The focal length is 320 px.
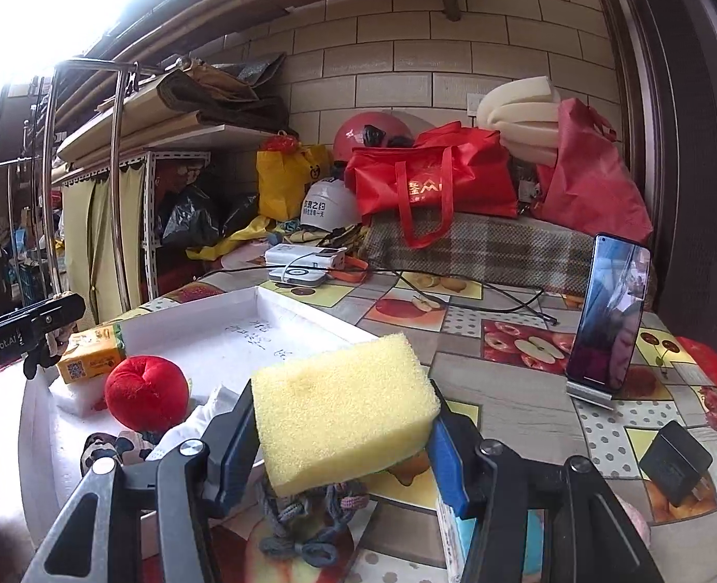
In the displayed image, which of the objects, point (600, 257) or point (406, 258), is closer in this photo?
point (600, 257)

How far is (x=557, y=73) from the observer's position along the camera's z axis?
0.72m

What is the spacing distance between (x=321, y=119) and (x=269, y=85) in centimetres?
28.1

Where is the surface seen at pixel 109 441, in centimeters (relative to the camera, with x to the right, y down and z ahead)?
(-15.4, 9.2, 13.7)

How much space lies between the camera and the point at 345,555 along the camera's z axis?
12.8cm

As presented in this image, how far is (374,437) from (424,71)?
114.3 centimetres

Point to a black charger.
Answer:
(675, 462)

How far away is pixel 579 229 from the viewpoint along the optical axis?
22.48 inches

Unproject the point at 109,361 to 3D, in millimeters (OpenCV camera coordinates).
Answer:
(-216, 59, 212)

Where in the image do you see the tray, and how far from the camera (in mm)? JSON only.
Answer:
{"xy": [294, 309], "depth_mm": 361}

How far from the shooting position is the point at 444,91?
0.89m

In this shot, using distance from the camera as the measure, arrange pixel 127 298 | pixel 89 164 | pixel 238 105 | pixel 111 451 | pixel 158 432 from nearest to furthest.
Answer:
pixel 111 451
pixel 158 432
pixel 127 298
pixel 238 105
pixel 89 164

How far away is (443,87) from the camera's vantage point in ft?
2.90

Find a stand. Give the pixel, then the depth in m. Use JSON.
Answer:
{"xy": [591, 394], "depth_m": 0.244}

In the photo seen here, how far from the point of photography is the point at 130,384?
17.4 centimetres

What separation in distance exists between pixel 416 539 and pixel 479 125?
84.7 cm

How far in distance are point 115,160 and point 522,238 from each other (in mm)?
1070

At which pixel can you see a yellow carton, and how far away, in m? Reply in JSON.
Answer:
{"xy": [92, 353], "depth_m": 0.199}

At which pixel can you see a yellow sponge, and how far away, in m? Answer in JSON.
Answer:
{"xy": [343, 408], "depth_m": 0.093}

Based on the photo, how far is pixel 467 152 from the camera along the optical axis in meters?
0.63

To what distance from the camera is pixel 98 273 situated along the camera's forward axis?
3.612 ft

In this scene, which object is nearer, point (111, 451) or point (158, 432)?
point (111, 451)

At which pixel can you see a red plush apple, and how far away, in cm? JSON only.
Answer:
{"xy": [147, 392], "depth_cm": 17.6}
